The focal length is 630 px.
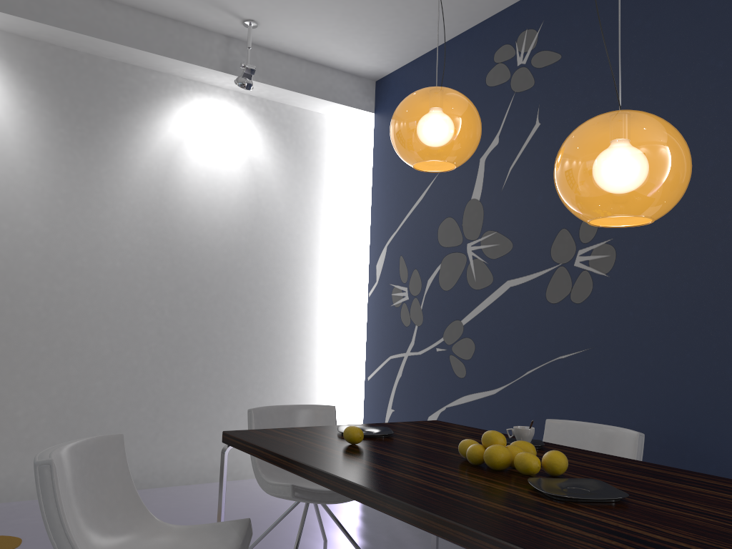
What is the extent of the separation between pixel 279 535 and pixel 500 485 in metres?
2.36

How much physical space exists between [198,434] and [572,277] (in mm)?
3073

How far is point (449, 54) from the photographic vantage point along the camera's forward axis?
4889 mm

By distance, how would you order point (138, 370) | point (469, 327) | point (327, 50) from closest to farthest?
point (469, 327) → point (138, 370) → point (327, 50)

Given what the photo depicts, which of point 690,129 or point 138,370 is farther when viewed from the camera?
point 138,370

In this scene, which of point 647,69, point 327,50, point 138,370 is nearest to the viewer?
point 647,69

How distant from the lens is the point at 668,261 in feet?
10.7

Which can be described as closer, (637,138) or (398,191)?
(637,138)

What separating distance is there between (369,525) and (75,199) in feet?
10.0

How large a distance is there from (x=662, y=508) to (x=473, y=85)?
3624mm

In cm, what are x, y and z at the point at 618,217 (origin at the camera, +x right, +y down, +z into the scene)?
(75, -17, 189)

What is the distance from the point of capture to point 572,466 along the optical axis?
2.10 metres

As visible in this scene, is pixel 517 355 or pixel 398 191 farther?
pixel 398 191

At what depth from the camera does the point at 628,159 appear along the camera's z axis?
161cm

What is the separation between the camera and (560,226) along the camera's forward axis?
385 centimetres

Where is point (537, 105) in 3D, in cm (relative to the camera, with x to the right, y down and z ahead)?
(111, -109, 409)

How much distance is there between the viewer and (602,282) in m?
3.57

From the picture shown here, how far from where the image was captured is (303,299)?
18.2 feet

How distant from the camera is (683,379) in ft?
10.3

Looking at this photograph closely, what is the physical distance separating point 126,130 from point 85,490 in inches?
134

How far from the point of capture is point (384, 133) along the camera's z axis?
5556mm

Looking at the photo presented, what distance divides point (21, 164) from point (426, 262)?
298 centimetres

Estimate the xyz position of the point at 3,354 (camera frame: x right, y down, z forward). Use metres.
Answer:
(-2.44, 0.54, 4.27)
